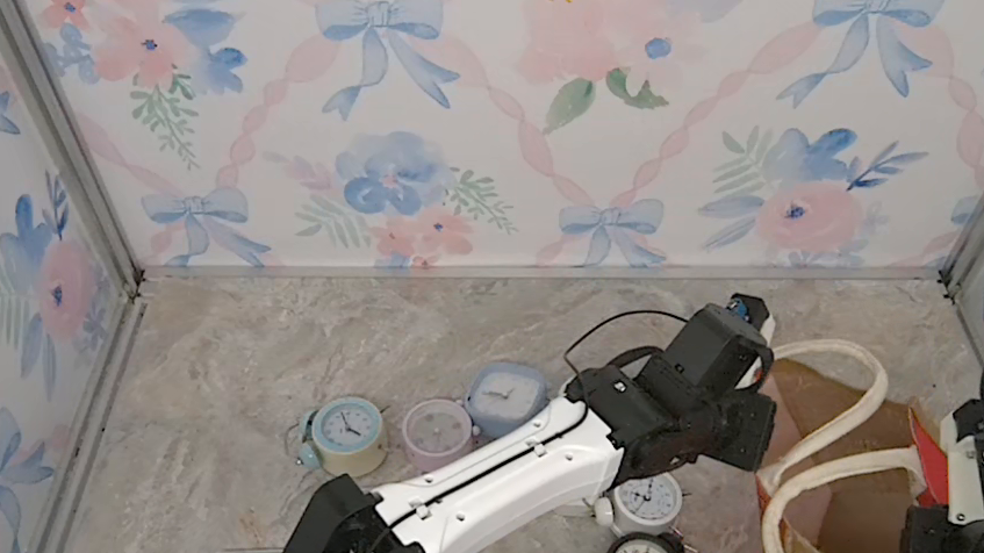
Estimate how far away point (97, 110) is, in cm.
106.4
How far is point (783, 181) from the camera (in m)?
1.158
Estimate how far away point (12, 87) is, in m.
0.991
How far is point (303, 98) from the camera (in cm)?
106.1
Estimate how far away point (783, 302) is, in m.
1.210
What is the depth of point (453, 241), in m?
1.235
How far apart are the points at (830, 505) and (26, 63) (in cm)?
103.5
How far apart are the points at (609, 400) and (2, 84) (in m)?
0.800
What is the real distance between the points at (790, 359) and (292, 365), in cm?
62.5
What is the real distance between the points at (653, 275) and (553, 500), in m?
0.708
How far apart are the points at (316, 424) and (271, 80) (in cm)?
41.8
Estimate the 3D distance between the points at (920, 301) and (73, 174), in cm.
114.1
